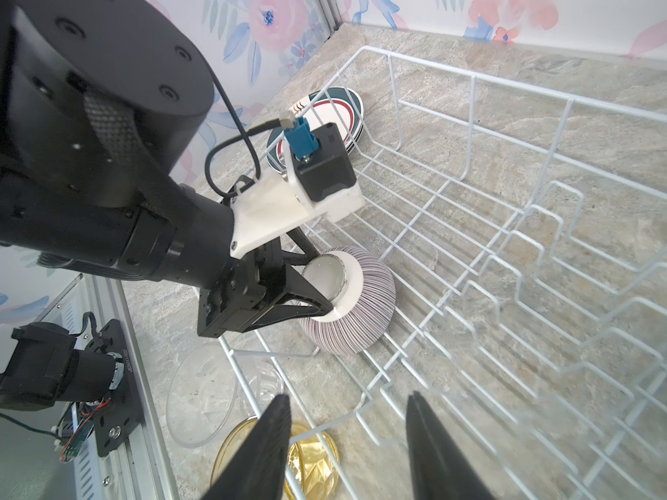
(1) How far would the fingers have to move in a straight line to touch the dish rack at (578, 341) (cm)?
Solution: around 24.9cm
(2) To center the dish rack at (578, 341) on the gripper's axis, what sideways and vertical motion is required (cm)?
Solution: right 20.2cm, then down 8.6cm
